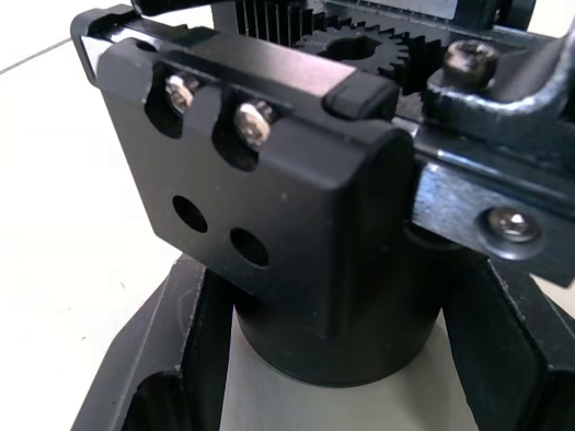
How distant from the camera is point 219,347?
0.242 feet

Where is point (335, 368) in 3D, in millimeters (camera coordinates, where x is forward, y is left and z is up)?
(75, -8, -27)

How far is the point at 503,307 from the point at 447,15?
45mm

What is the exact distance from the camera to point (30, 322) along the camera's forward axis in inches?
3.94

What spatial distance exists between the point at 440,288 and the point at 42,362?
0.083m

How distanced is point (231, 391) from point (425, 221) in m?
0.059

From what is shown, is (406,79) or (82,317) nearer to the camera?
(406,79)

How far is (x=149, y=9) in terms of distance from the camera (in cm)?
6.6

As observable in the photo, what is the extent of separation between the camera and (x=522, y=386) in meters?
0.060

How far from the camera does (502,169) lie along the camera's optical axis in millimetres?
47

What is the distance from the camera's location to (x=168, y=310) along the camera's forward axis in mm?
67

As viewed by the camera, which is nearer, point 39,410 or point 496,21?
point 496,21

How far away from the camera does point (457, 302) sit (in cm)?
7.6

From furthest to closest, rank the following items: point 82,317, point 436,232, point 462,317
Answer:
point 82,317 → point 462,317 → point 436,232

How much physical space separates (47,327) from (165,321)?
50mm

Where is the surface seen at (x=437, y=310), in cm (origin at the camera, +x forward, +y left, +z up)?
(7.8, -2.7, -1.7)

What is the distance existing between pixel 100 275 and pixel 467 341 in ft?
0.278

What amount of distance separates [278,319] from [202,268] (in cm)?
1.5

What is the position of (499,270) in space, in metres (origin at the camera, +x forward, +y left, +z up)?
(0.070, -0.035, -0.009)

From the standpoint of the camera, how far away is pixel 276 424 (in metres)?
0.084

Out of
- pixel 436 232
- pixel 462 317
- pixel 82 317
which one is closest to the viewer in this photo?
pixel 436 232

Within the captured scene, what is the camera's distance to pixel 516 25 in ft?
0.211

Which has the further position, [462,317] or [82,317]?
[82,317]
